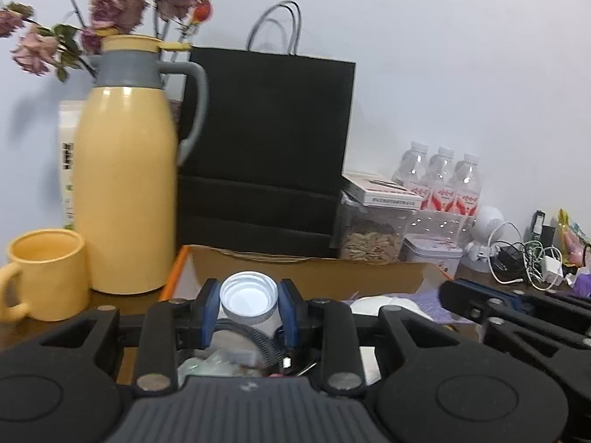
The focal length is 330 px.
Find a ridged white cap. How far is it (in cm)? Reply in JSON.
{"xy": [249, 296], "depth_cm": 14.2}
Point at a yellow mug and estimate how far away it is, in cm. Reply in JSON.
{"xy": [43, 276], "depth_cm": 27.8}
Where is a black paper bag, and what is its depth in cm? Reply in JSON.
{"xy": [265, 151], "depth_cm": 47.1}
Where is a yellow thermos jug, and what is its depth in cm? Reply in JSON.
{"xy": [126, 186], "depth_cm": 34.3}
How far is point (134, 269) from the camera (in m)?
0.37
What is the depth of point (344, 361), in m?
0.07
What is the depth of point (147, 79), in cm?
34.1
